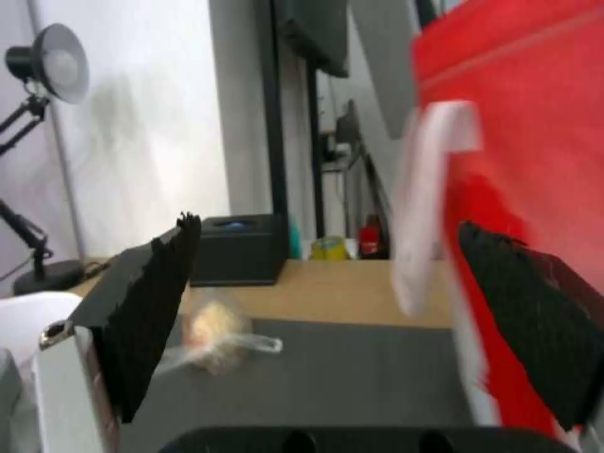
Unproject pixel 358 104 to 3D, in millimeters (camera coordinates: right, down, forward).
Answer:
(492, -810, 2727)

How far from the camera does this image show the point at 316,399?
0.377 m

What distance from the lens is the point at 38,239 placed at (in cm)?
76.1

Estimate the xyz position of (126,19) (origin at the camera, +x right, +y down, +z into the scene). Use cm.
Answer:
(-45.4, -39.6, 77.7)

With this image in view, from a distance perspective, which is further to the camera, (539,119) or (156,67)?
(156,67)

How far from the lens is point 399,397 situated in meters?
0.366

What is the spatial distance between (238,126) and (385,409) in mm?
678

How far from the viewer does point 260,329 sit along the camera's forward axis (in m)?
0.520

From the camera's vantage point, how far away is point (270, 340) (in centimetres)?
47.8

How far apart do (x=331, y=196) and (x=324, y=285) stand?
1321mm

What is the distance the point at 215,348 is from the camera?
431 mm

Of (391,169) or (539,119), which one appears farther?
(391,169)

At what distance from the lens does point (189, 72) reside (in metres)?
0.761

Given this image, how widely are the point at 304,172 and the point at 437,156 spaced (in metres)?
1.270

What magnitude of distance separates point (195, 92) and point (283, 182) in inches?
11.56

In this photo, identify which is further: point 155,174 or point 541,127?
point 155,174

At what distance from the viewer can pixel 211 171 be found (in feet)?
2.618

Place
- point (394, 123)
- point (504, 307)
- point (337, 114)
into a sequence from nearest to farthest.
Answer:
point (504, 307) < point (394, 123) < point (337, 114)

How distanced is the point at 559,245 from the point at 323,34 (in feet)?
2.786

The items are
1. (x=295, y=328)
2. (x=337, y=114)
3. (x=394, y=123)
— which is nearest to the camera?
(x=295, y=328)

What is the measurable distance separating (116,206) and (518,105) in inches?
39.03

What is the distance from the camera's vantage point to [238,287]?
26.10 inches

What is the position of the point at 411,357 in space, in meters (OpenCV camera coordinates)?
(0.150, 0.137, 0.424)
